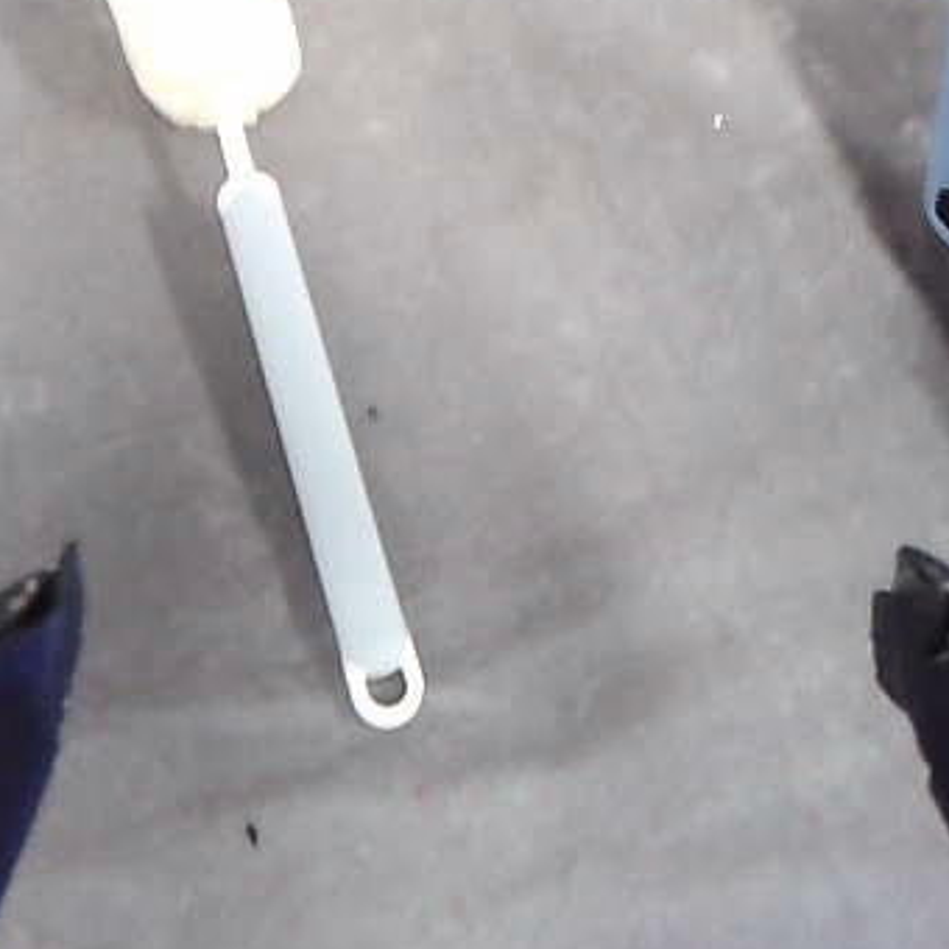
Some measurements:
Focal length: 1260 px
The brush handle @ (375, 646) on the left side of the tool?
yep
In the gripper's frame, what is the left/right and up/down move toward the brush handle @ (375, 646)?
1.2 in left, then 4.9 in down.
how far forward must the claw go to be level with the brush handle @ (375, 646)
Approx. 6.8 in.
